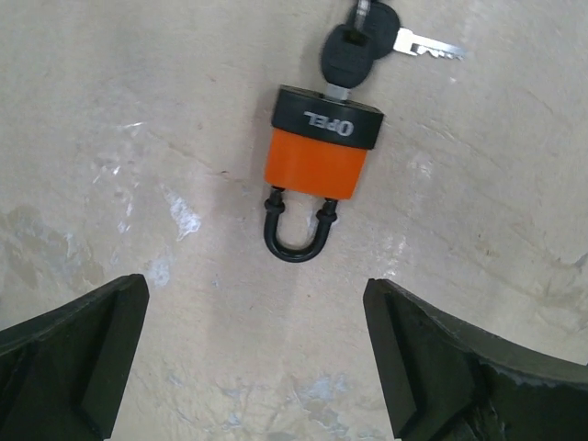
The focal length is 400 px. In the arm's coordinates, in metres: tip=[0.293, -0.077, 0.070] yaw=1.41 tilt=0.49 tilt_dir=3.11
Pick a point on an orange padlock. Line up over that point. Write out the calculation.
Orange padlock: pixel (325, 129)
Where the gripper would land: (267, 233)
Gap right in the image: about 0.026 m
Gap up in the image: about 0.054 m
Image right, in the arm's axes = (cos(yaw), sin(yaw)) = (cos(1.41), sin(1.41)) = (0.160, 0.987)
Image up, in the arm's axes = (-sin(yaw), cos(yaw)) = (-0.987, 0.160)
Move = gap right * image right + gap up * image up = 0.026 * (0.160, 0.987) + 0.054 * (-0.987, 0.160) = (-0.049, 0.034) m
Goal = tip + move = (0.293, -0.077) + (-0.049, 0.034) = (0.244, -0.043) m
Length of the move = sqrt((-0.049)^2 + 0.034^2) = 0.060 m
Lined up to begin with (within 0.02 m)? 0.060 >= 0.02, so no
